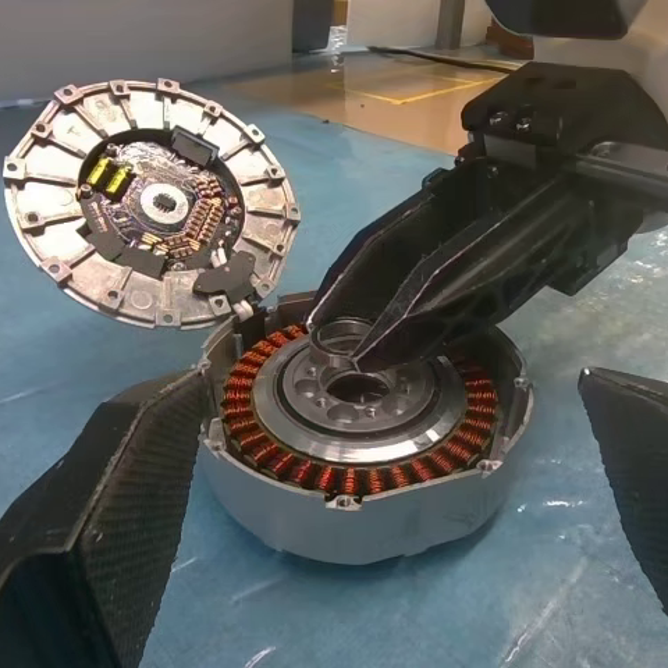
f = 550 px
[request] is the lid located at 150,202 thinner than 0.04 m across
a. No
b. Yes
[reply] a
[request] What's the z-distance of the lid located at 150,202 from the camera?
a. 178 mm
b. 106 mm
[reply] a
